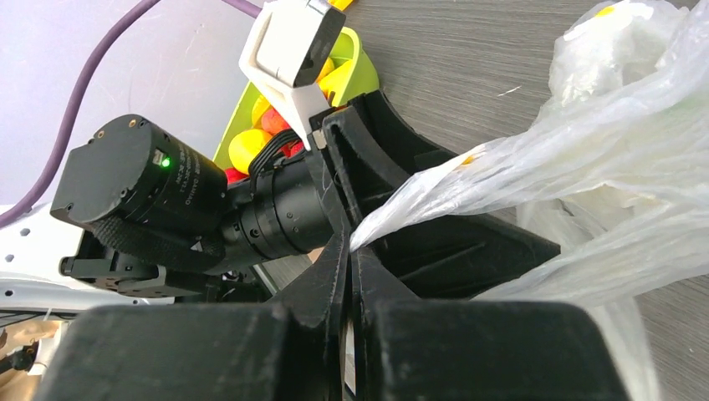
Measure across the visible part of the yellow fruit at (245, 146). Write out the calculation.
True size ~ 7.1 cm
Endpoints: (233, 165), (257, 129)
Size in pixels = sqrt((257 - 233)**2 + (165 - 129)**2) = 43 px
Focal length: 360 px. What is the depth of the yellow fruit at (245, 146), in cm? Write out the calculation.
Distance = focal length * true size / size in pixels = 360 * 7.1 / 43 = 59.4 cm
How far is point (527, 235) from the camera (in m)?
0.160
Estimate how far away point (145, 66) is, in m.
0.617
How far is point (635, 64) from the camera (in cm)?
16.0
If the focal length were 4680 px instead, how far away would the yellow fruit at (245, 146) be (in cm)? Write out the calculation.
Distance = focal length * true size / size in pixels = 4680 * 7.1 / 43 = 772.7 cm
